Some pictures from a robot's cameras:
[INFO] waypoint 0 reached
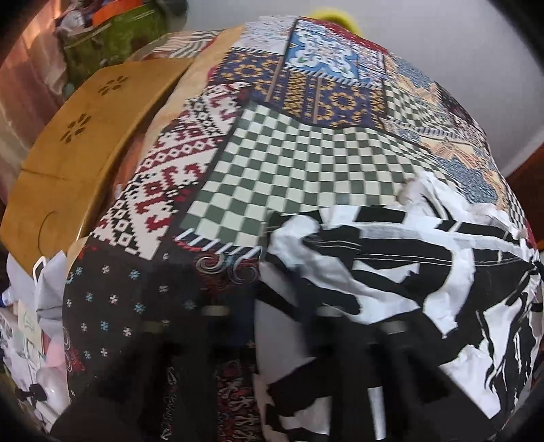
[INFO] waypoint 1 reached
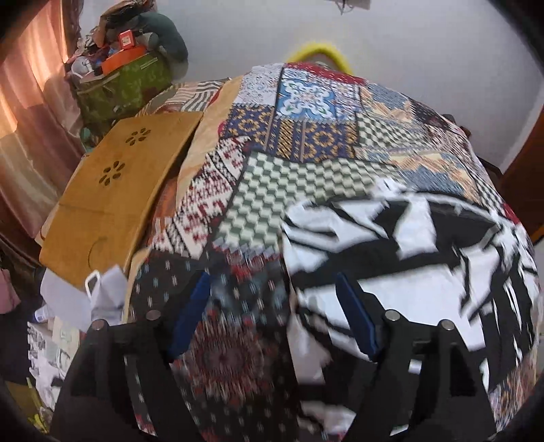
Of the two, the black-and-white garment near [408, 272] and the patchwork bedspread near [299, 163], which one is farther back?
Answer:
The patchwork bedspread
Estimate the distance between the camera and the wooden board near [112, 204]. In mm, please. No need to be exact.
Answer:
334 millimetres
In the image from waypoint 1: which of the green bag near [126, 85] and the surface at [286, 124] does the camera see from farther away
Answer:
The green bag near [126, 85]
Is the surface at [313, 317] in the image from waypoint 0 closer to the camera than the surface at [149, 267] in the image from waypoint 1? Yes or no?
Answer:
Yes
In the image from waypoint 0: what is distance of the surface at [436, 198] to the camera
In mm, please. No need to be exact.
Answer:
142 millimetres
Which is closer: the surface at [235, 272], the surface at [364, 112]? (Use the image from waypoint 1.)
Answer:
The surface at [235, 272]
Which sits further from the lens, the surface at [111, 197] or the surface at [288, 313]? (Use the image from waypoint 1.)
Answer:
The surface at [111, 197]
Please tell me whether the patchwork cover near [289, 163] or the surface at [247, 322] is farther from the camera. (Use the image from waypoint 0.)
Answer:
The patchwork cover near [289, 163]
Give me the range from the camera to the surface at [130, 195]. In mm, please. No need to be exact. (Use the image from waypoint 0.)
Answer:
152 millimetres
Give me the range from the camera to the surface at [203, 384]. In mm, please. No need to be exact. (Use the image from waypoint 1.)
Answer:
146 millimetres
